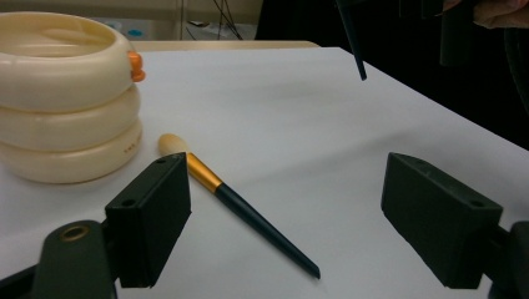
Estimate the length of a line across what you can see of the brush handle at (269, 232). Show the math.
Real size ≈ 10.3 cm
Edge pixels: (217, 187), (319, 275)
Apparent size = √((319 − 217)² + (275 − 187)²) = 135 px
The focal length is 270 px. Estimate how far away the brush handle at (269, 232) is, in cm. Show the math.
Depth = focal length × real size ÷ apparent size = 270 × 10.3 ÷ 135 = 20.6 cm
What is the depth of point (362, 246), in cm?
22.8
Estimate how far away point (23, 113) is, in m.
0.164
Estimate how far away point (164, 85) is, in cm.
35.6
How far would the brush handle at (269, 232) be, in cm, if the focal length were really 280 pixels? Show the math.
Depth = focal length × real size ÷ apparent size = 280 × 10.3 ÷ 135 = 21.4 cm
